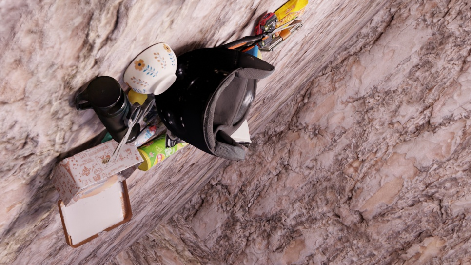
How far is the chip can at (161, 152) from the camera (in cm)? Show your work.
Edge pixels: (138, 169), (182, 141)
Physical size parallel to the image plane ≈ 16.1 cm
Size in pixels = √((182 - 138)² + (169 - 141)²) = 52 px
Focal length ≈ 450 px
Depth = focal length × physical size / size in pixels = 450 × 16.1 / 52 = 139.3 cm
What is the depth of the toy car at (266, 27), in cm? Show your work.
Edge pixels: (272, 12), (260, 48)
Physical size parallel to the image plane ≈ 10.1 cm
Size in pixels = √((272 - 260)² + (48 - 12)²) = 38 px
Depth = focal length × physical size / size in pixels = 450 × 10.1 / 38 = 119.6 cm
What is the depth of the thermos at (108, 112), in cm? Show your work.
Edge pixels: (86, 87), (140, 131)
Physical size parallel to the image plane ≈ 13.8 cm
Size in pixels = √((140 - 86)² + (131 - 87)²) = 70 px
Depth = focal length × physical size / size in pixels = 450 × 13.8 / 70 = 88.7 cm
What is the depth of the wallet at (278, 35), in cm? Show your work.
Edge pixels: (260, 50), (299, 19)
Physical size parallel to the image plane ≈ 14.7 cm
Size in pixels = √((299 - 260)² + (50 - 19)²) = 50 px
Depth = focal length × physical size / size in pixels = 450 × 14.7 / 50 = 132.3 cm
